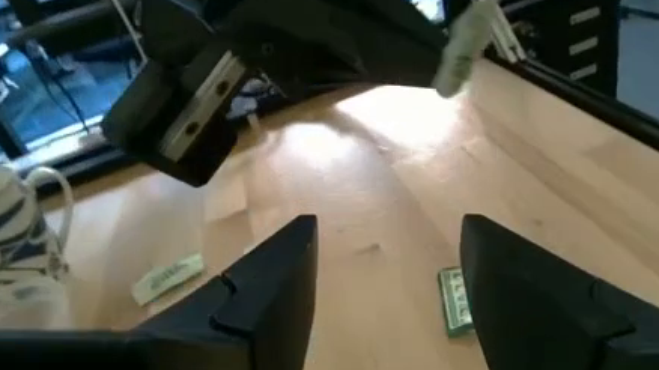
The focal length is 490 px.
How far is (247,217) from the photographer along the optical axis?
0.464 metres

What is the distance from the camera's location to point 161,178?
57.6 centimetres

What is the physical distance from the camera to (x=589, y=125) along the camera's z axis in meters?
0.433

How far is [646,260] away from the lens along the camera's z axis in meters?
0.306

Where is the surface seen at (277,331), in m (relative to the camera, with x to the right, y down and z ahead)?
(-0.007, 0.021, 0.071)

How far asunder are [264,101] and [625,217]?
0.430m

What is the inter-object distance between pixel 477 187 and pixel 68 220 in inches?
14.84

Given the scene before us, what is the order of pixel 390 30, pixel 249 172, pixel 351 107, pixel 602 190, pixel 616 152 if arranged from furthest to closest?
pixel 351 107 → pixel 249 172 → pixel 616 152 → pixel 602 190 → pixel 390 30

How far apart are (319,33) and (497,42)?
472 mm

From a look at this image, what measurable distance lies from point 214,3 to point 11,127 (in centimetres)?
228.5

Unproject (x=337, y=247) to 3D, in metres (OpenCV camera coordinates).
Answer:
(0.007, 0.050, 0.396)

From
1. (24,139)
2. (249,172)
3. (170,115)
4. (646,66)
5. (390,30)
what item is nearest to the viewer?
(390,30)

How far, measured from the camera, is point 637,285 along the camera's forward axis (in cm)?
29.5

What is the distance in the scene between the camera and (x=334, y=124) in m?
0.568

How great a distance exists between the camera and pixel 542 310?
7.0cm

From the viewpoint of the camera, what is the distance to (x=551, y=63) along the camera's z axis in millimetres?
690

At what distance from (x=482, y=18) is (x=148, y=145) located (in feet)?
0.403

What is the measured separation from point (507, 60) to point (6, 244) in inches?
21.41

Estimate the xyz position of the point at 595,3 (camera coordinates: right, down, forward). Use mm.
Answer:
(370, -252, 657)

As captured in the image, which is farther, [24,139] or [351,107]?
[24,139]

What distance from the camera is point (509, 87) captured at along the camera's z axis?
52.7cm

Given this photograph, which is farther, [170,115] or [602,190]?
[602,190]

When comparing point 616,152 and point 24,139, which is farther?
point 24,139
